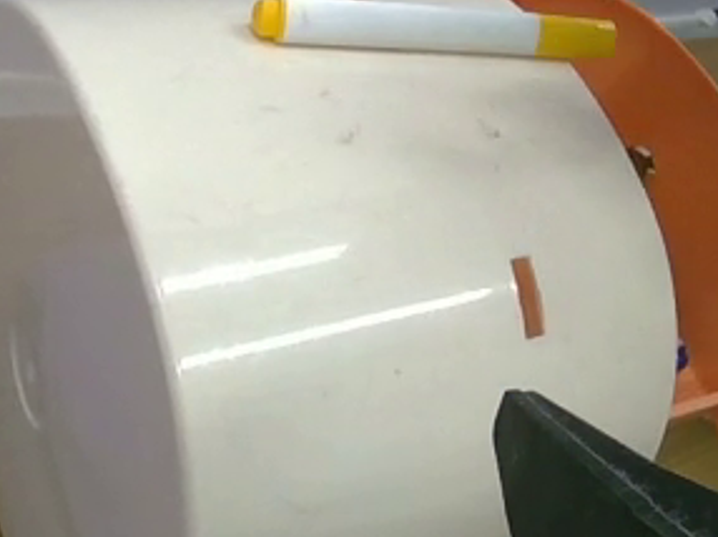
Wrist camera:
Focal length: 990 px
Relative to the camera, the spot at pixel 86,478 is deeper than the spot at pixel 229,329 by 5.6 centimeters.
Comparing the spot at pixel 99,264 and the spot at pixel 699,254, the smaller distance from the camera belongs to the spot at pixel 99,264.
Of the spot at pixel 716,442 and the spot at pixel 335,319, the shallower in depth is the spot at pixel 335,319.
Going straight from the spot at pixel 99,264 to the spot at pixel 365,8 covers 10.9 centimeters.
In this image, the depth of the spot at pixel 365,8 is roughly 28.7 centimeters.
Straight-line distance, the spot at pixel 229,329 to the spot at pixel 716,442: 48.8 centimeters.
